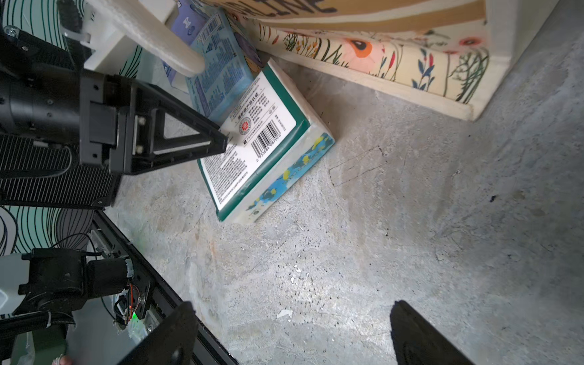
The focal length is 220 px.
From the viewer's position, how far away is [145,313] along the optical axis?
38.5 centimetres

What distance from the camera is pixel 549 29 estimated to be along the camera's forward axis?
161 mm

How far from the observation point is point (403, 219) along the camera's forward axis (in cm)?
19.3

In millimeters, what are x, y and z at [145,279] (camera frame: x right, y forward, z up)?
(-260, 392, -160)

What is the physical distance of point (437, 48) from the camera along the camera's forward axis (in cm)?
18.2

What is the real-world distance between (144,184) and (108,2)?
41.2 centimetres

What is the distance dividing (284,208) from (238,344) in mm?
165

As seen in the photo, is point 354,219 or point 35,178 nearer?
point 354,219

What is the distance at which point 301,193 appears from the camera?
9.95 inches

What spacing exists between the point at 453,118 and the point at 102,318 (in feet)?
2.359

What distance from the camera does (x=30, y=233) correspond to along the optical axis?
53.8 centimetres

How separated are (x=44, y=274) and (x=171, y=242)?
7.01 inches

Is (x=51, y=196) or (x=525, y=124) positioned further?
(x=51, y=196)

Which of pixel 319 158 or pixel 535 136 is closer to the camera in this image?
pixel 535 136

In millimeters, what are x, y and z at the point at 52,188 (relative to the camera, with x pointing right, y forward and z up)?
(-491, 451, -12)

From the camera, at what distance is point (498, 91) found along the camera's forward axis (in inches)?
6.76

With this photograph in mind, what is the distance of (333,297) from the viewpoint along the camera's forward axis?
0.706 feet

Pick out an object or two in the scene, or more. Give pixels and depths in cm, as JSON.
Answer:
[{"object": "light blue pack", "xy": [219, 74], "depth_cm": 27.7}, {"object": "green tissue pack", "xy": [260, 150], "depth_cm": 21.5}]
